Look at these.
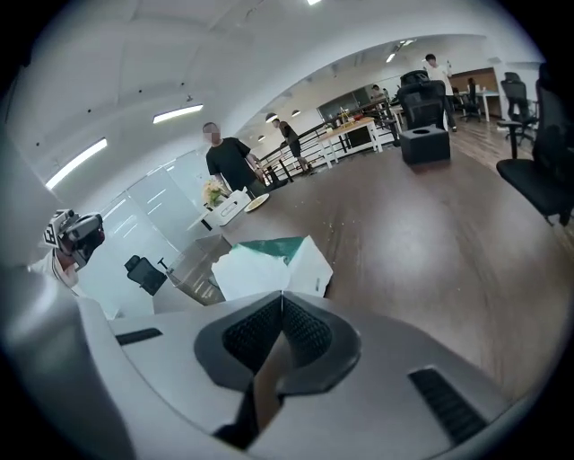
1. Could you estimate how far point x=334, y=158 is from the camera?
I'd say 10.6 ft.
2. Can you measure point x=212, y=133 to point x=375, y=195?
Roughly 5.9 ft in a straight line.
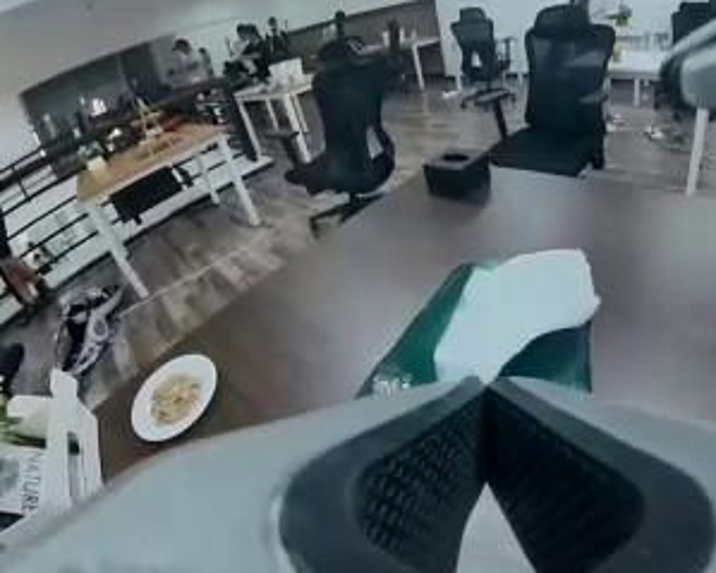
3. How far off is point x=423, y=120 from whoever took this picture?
12.1 ft, roughly.
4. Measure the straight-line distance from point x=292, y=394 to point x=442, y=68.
It comes to 19.9 ft.
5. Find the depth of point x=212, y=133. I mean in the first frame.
Looks like 4.2 ft.
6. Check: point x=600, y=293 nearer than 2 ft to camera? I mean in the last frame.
yes
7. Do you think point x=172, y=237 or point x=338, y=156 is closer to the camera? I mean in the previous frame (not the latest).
Point x=172, y=237 is closest.
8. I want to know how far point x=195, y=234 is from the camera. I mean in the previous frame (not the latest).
I'd say 9.9 ft.
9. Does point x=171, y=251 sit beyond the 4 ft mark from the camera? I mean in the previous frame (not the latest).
yes
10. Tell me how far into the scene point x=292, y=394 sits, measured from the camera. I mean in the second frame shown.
1.7 ft or so.
